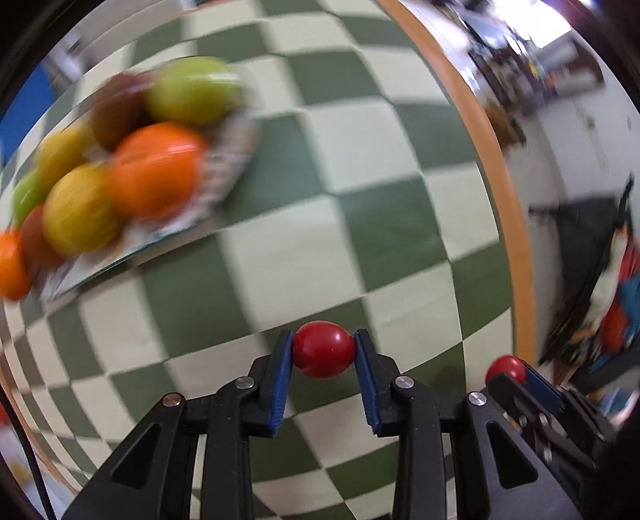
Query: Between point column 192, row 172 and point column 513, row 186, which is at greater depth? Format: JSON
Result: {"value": "point column 513, row 186"}
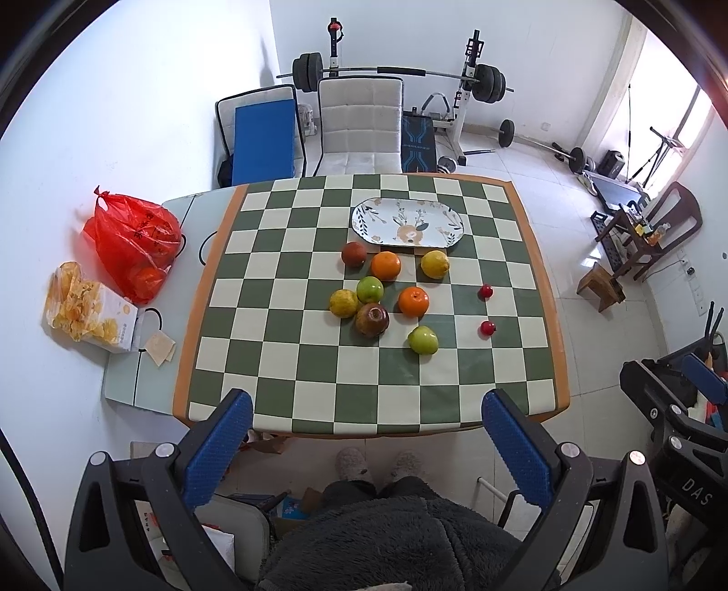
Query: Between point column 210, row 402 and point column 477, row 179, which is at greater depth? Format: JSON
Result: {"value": "point column 477, row 179"}
